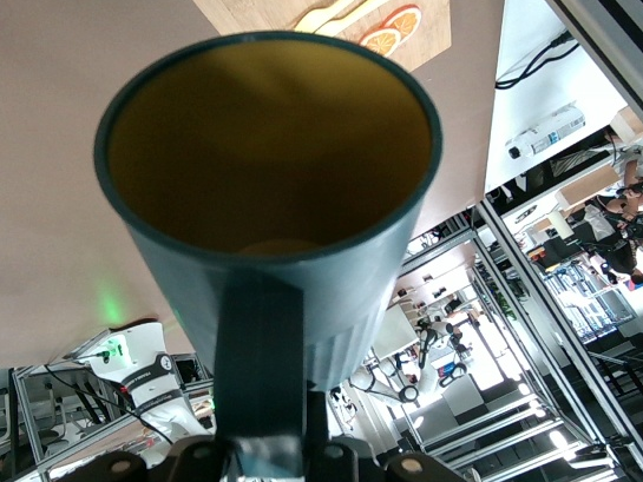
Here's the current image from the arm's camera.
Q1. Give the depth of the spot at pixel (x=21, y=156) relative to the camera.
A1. 48.2 cm

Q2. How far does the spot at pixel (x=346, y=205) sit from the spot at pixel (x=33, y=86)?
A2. 39.4 cm

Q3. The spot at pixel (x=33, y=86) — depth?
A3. 41.7 cm

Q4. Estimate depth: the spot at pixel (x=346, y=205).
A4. 16.7 cm

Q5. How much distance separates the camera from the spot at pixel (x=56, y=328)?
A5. 90.4 cm

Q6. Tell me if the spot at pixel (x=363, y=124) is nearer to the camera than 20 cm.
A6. Yes

